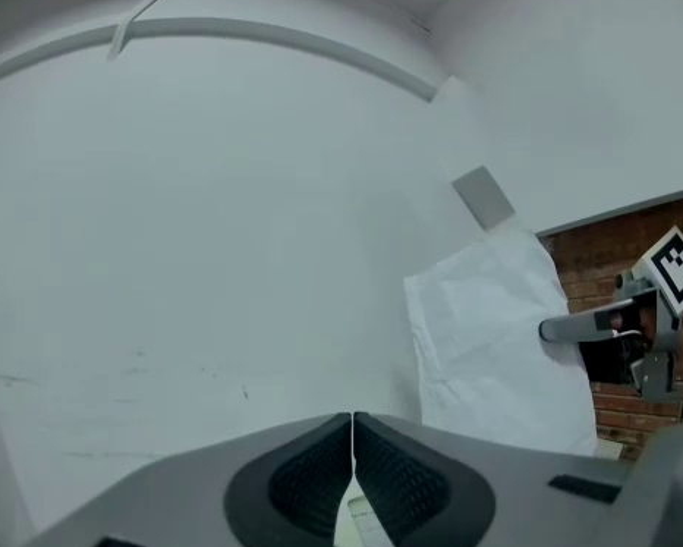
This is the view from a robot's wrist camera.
The depth of the spot at (334,125) is 622 mm.
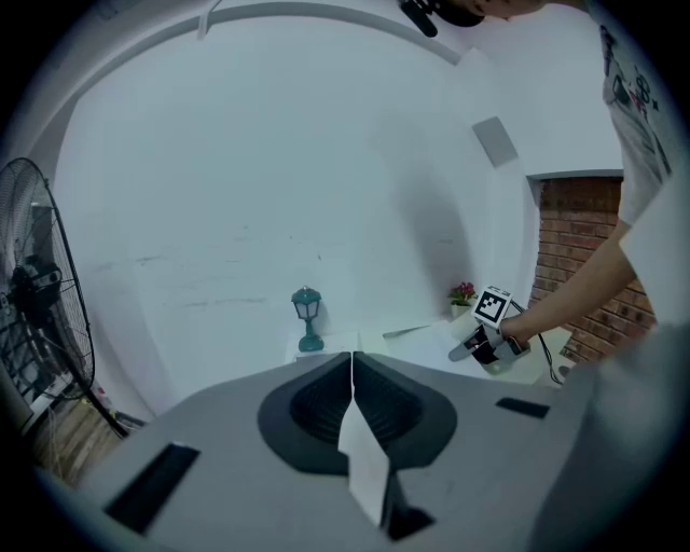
The depth of the spot at (411,335) is 452 mm.
